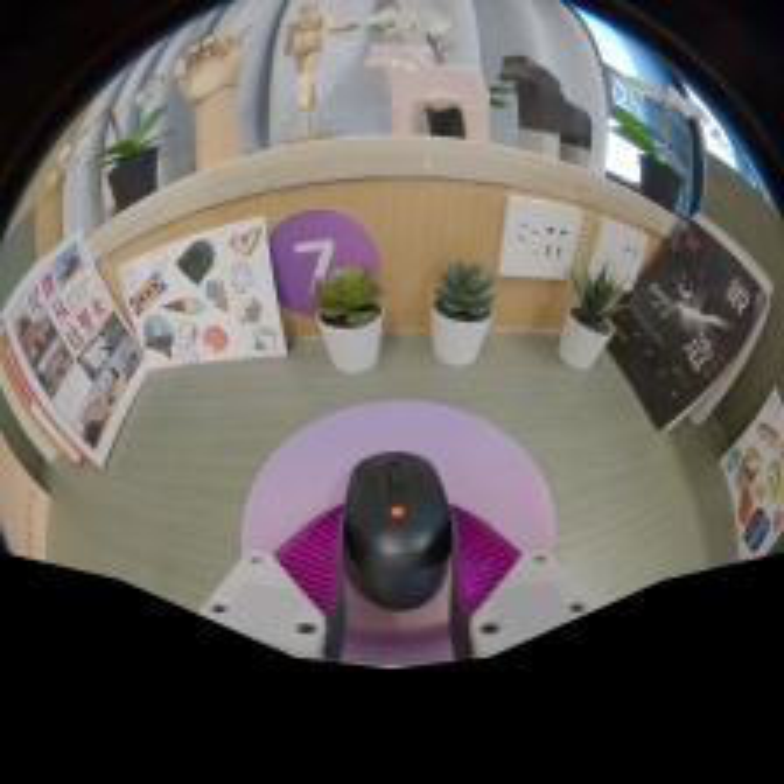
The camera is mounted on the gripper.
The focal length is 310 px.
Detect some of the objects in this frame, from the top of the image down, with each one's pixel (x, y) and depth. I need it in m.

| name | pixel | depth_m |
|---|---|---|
| white wall socket | [540, 236] | 0.254 |
| white wall socket | [624, 250] | 0.252 |
| white sticker sheet | [208, 295] | 0.269 |
| small potted succulent | [348, 306] | 0.258 |
| small potted succulent | [460, 309] | 0.267 |
| small potted succulent | [586, 330] | 0.266 |
| purple round mouse pad | [481, 470] | 0.224 |

